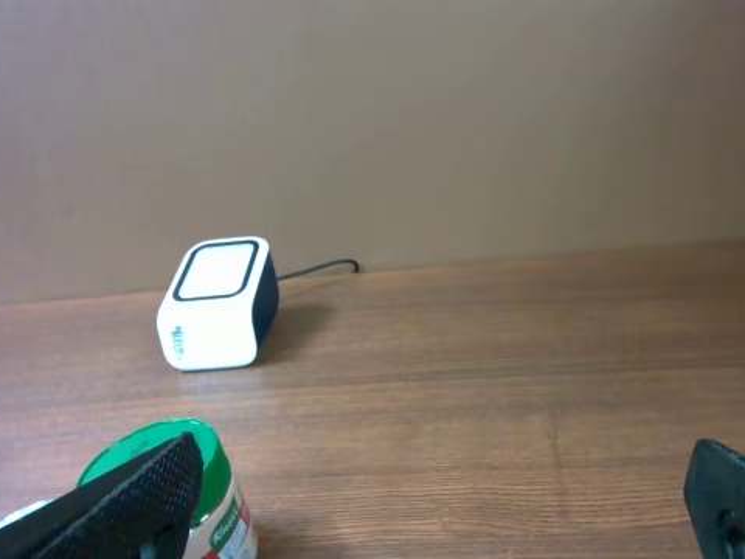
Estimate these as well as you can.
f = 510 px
After exchanging the positions of the boxy white scanner and the jar, would the camera see the jar as the nearer of the two? -> no
If this photo were mirrored side-to-side, on which side of centre would the jar be: right or left? -> right
Which edge of the photo, left or right, is the jar farther from? -> right
